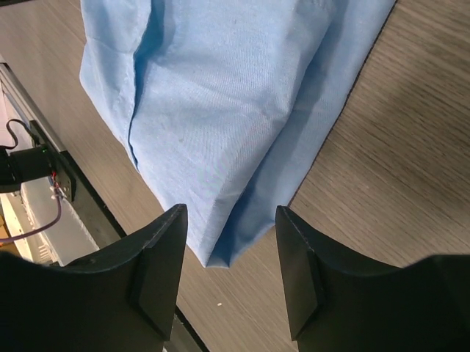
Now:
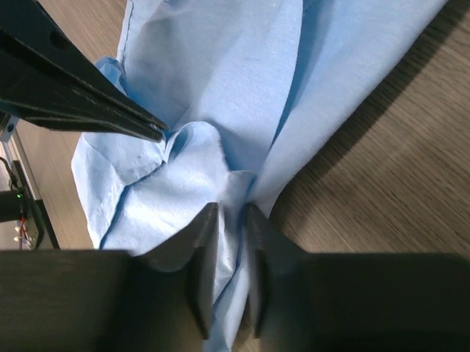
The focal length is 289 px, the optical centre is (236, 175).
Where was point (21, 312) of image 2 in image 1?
on the gripper
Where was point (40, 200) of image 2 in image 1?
[65, 151]
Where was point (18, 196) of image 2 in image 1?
[43, 151]
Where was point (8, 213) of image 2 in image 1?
[37, 170]
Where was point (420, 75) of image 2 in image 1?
out of view
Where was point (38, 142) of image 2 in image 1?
[47, 89]
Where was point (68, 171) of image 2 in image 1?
[81, 99]
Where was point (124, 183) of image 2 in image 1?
[136, 55]
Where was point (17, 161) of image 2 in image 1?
[34, 120]
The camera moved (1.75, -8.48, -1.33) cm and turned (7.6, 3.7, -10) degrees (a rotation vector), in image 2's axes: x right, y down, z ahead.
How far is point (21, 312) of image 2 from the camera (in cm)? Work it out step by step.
In image 1: it moves with the camera, so can't triangulate
Estimated depth ≈ 3.1 cm
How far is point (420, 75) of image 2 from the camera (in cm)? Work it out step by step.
In image 1: out of view, so can't triangulate
Estimated depth ≈ 13.1 cm
